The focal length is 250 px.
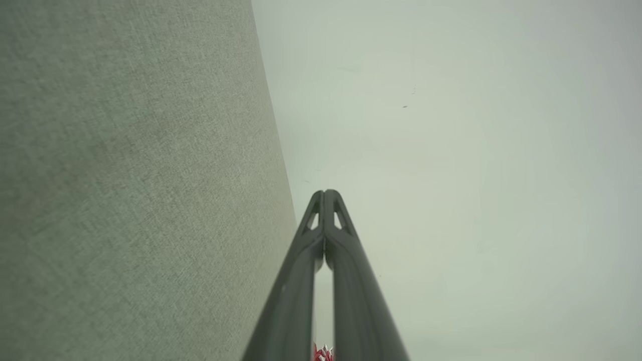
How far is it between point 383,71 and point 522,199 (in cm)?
45.2

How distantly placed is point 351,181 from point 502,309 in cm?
64.6

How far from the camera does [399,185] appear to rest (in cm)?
64.3

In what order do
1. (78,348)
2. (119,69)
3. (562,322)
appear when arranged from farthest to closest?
(562,322) → (119,69) → (78,348)

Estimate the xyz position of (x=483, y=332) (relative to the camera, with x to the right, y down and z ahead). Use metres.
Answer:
(0.553, 0.481, 0.802)

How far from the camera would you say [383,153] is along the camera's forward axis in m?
0.61

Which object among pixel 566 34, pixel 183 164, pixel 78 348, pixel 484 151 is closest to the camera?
pixel 78 348

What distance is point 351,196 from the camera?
66.7 centimetres

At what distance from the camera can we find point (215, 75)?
9.90 inches

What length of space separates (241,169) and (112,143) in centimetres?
16.4

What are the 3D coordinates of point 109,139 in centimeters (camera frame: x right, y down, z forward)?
(-12.1, -3.0, 13.2)

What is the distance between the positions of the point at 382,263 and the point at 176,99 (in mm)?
698

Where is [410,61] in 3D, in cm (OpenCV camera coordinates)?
(19.0, -28.0, 51.2)

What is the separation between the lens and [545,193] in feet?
1.82

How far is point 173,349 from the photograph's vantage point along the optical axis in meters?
0.17

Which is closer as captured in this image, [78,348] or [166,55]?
[78,348]

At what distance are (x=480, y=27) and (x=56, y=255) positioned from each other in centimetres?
65.3

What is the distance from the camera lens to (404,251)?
2.346 feet

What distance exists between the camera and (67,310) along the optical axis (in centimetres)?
11.0

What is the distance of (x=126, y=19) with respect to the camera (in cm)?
14.3

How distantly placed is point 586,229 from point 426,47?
2.019ft

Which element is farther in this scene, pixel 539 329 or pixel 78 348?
pixel 539 329

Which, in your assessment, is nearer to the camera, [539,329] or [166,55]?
[166,55]
